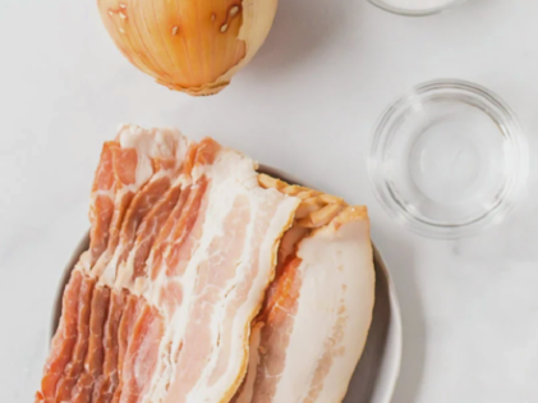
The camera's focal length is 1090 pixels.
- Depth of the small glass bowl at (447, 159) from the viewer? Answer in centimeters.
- Estimated at 42.0cm.
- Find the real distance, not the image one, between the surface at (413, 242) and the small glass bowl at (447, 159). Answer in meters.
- approx 0.037m
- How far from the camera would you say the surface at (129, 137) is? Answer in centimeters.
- Looks like 38.1cm.
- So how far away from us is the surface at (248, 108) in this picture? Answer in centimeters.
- 40.8cm from the camera.
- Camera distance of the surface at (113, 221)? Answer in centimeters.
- Somewhere near 37.8cm.
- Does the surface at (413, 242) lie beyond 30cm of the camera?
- Yes
